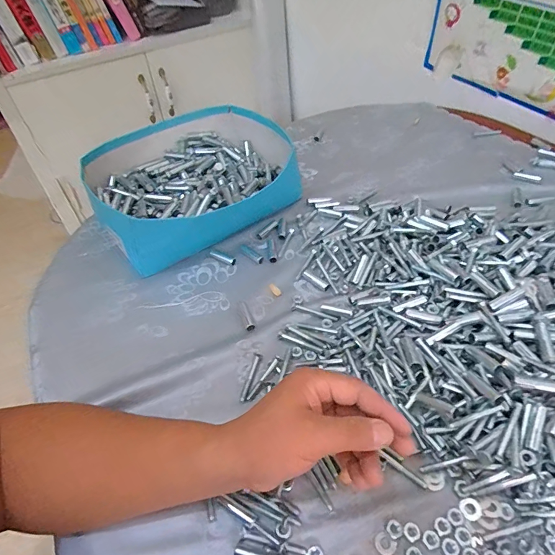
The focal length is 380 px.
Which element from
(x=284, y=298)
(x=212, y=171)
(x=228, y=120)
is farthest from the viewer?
(x=228, y=120)

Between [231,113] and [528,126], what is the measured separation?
55.7 cm

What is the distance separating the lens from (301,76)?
128.9 centimetres

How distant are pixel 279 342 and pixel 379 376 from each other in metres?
0.116

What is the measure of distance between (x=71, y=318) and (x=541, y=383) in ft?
1.708

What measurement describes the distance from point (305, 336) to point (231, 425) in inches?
6.67

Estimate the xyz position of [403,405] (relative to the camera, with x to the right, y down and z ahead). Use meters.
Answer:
(0.122, 0.125, 0.373)

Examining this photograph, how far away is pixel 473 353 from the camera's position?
403 mm

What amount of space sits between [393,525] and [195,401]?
0.701 ft

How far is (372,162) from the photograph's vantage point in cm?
68.3

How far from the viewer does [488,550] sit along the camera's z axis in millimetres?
302

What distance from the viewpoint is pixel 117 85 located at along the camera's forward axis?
1.077 meters

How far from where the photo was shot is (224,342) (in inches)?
17.41

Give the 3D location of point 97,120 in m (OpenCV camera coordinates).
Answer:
(-0.511, -0.446, 1.091)

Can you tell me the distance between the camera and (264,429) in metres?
0.273

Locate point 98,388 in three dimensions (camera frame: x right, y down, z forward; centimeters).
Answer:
(-19.2, 11.9, 41.0)

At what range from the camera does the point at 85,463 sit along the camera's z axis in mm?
294

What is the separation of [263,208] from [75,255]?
282 millimetres

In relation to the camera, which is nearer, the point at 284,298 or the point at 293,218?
the point at 284,298

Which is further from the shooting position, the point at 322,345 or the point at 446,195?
the point at 446,195

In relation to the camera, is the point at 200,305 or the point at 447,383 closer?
the point at 447,383

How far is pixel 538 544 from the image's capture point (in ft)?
0.998

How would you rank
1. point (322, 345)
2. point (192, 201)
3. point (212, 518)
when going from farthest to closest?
1. point (192, 201)
2. point (322, 345)
3. point (212, 518)
